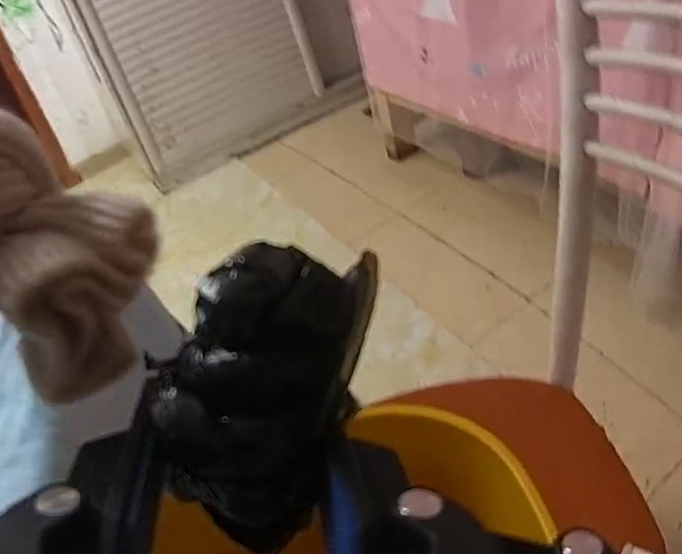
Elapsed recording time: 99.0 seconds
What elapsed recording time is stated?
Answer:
99.0 seconds
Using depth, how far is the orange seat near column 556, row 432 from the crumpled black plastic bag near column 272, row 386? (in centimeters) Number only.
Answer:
47.6
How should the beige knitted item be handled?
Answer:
Grip it gently to avoid snagging.
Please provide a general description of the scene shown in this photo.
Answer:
The photo shows an indoor room with a tiled floor, viewed from above a gripper that is near a glossy black crumpled item. A chair with a pale metal frame stands on the right with a yellow, round-rimmed object on it, and a beige knitted item is at the left. In the background there are a pale slatted panel and a piece of furniture draped with a pink printed cover.
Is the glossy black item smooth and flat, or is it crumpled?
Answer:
It is crumpled.
